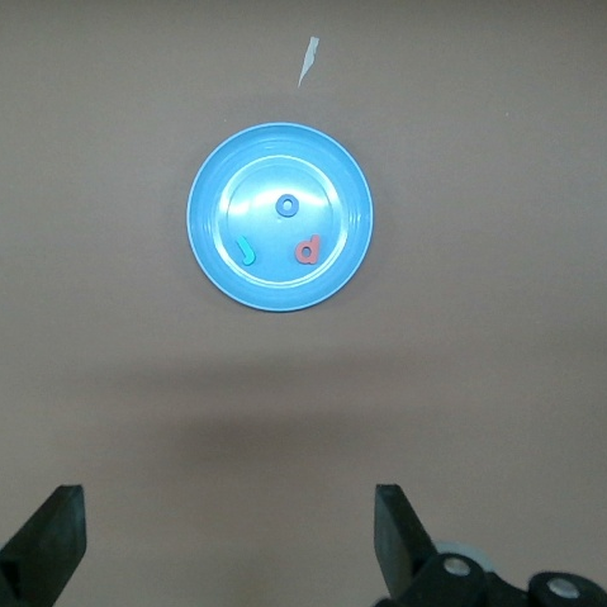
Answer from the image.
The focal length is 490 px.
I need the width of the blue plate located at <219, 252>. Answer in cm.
19.8
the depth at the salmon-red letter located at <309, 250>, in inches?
21.3
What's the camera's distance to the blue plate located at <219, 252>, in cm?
53.7
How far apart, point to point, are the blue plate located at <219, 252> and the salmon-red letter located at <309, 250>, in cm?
9.9
